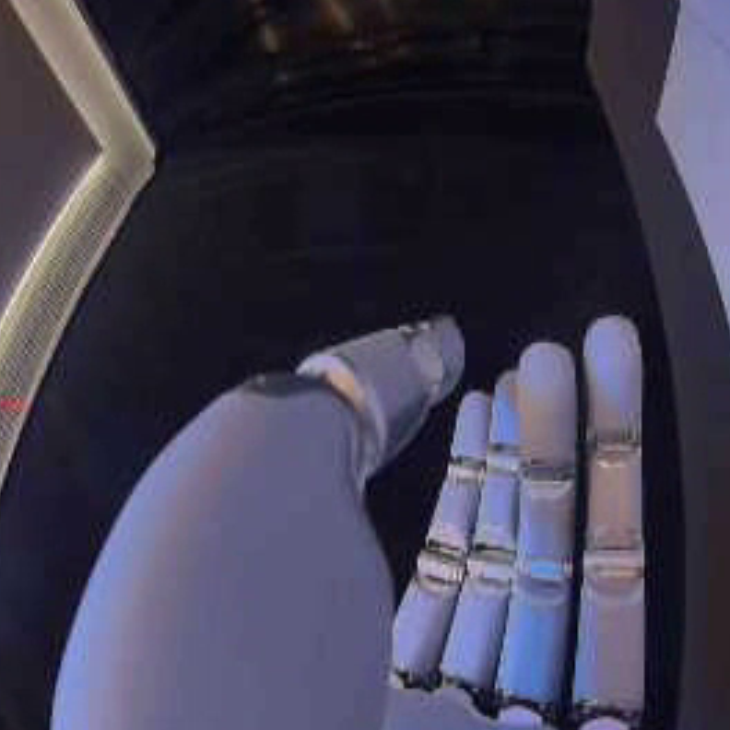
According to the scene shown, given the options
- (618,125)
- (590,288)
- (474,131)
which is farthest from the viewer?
(474,131)

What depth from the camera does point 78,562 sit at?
2.417ft

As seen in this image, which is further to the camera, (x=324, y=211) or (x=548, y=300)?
(x=324, y=211)

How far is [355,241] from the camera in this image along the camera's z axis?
0.91 metres

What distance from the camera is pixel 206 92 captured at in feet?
4.39

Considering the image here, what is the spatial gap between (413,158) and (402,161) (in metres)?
0.03

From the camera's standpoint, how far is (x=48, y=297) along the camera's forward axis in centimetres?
121.3

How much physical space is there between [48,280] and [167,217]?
55.9cm

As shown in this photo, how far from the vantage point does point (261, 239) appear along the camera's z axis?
102.5cm

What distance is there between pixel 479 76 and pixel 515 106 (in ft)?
0.44

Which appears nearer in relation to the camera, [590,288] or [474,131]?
[590,288]

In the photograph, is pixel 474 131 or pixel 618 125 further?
pixel 474 131

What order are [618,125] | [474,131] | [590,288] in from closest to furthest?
1. [618,125]
2. [590,288]
3. [474,131]

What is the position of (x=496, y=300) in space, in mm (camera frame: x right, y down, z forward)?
(261, -111, 737)

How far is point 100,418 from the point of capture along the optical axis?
93.1cm

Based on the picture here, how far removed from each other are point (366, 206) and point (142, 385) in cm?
70.4

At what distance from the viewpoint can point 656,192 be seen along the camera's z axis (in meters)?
0.29

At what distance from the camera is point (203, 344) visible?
35.95 inches

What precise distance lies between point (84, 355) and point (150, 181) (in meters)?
0.75

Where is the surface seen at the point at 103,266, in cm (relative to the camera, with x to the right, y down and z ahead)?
(-104.4, -36.8, 131.8)

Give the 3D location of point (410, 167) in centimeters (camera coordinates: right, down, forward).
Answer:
(12.1, -43.1, 98.6)

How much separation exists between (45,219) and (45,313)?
1.083 ft

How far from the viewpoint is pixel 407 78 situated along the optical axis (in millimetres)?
1120
